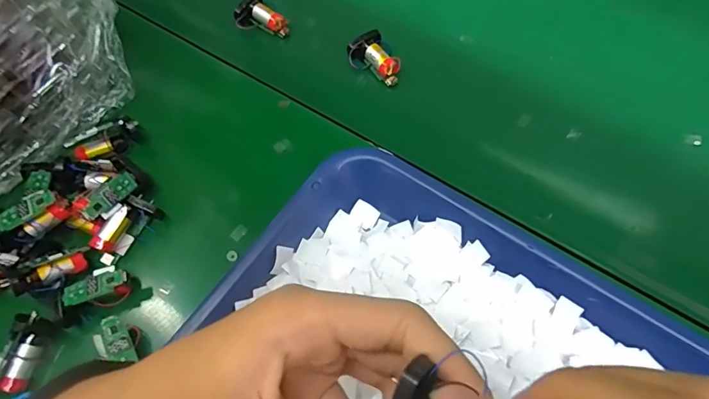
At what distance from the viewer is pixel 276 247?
307 millimetres

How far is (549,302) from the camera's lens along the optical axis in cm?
29.7

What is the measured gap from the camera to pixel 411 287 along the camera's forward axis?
306 millimetres

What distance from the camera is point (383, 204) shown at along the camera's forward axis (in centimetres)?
34.8

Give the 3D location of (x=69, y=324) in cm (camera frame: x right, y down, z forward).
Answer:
(-19.3, 8.5, 31.0)

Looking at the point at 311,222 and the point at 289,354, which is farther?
the point at 311,222

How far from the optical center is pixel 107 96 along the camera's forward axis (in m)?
0.389

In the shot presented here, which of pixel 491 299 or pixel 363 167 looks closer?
pixel 491 299

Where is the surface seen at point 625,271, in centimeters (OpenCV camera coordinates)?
(19.7, 5.2, 33.3)

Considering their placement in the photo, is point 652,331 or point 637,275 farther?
point 637,275

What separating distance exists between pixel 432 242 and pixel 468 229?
26 millimetres

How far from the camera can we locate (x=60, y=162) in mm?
347

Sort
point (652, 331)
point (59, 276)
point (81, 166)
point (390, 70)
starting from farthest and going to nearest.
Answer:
1. point (390, 70)
2. point (81, 166)
3. point (59, 276)
4. point (652, 331)

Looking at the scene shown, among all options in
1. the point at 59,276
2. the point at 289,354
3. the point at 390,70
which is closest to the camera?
the point at 289,354

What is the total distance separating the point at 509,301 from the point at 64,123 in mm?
368

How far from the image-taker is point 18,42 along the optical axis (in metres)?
0.300

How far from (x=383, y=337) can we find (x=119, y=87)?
35.1 cm

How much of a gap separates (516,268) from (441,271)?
49mm

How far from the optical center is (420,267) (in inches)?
12.33

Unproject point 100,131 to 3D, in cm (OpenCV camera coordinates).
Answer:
(-20.0, -5.3, 36.0)

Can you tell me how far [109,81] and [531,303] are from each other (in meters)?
0.372

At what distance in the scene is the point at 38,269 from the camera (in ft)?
1.009

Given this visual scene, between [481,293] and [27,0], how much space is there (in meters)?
0.342
